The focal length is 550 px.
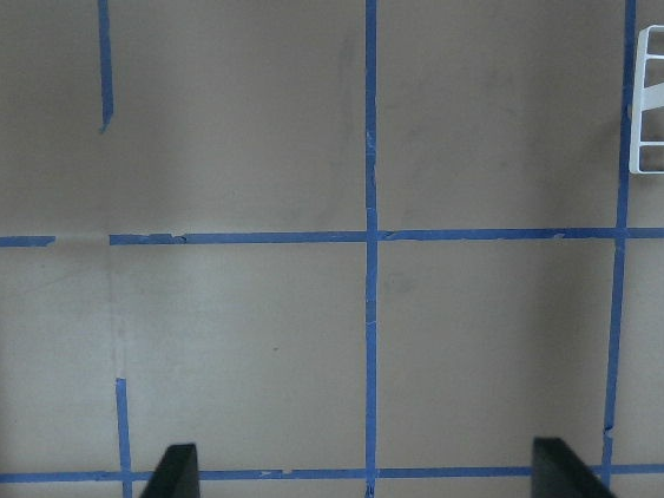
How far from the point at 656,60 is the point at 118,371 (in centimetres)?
58.6

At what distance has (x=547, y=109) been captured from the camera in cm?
51.3

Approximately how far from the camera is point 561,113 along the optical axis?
51.4cm

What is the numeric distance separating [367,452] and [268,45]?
0.403 m

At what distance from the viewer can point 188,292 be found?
52.6 cm

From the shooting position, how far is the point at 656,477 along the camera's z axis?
557mm

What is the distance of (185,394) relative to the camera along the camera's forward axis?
21.16 inches

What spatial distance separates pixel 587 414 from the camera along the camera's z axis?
1.799ft

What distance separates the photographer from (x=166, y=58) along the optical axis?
50.1 cm

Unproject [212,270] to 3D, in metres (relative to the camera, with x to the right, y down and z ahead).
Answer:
(-0.114, 0.021, 0.524)

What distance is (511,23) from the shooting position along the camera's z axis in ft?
1.652

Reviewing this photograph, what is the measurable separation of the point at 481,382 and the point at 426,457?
0.307ft

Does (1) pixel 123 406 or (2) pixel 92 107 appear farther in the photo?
(1) pixel 123 406

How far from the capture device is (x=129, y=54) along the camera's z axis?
49.9 centimetres

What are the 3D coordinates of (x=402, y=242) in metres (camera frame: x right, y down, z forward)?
(0.067, -0.006, 0.524)

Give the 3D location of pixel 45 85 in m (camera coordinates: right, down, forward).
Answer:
(-0.264, -0.151, 0.501)

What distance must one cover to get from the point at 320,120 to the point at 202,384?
27.9cm

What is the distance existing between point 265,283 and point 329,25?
24.6 centimetres

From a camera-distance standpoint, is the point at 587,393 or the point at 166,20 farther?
the point at 587,393

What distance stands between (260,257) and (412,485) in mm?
276

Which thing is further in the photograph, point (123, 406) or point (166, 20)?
point (123, 406)
